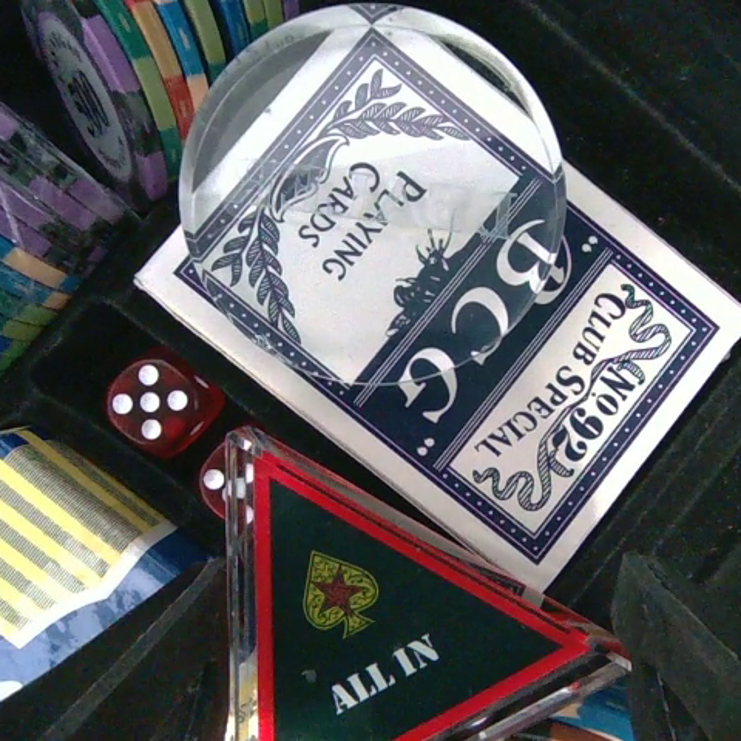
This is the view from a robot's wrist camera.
What's the actual width across the red die @ (159, 402)?
18 millimeters
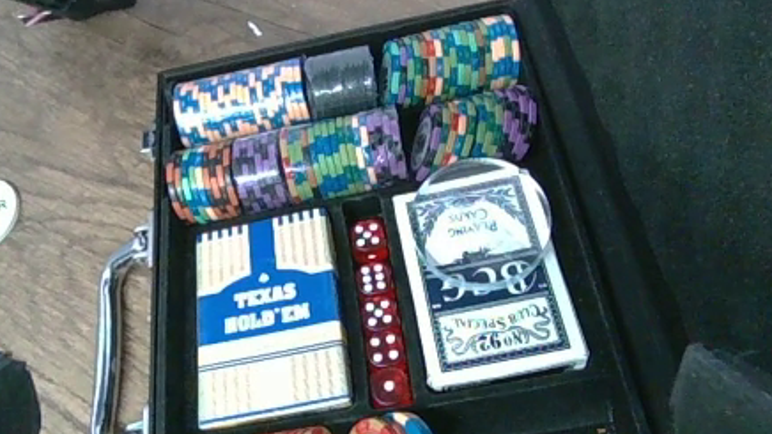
What's the actual width across the blue-backed card deck @ (480, 224)?
63 millimeters
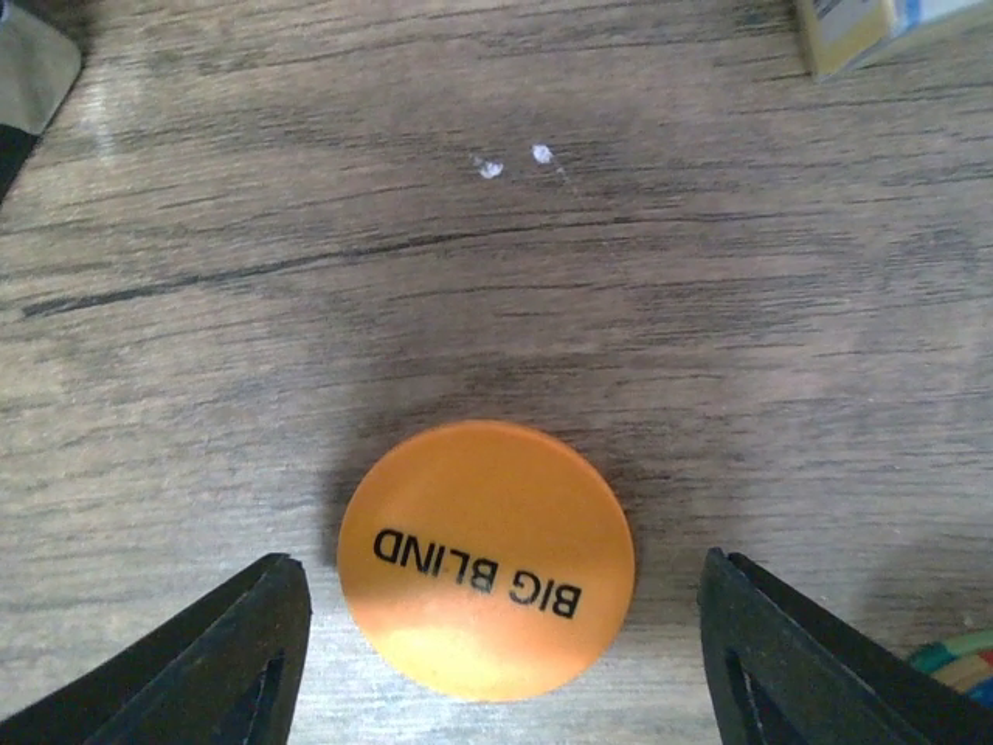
What's the actual width across the orange button?
48 millimeters
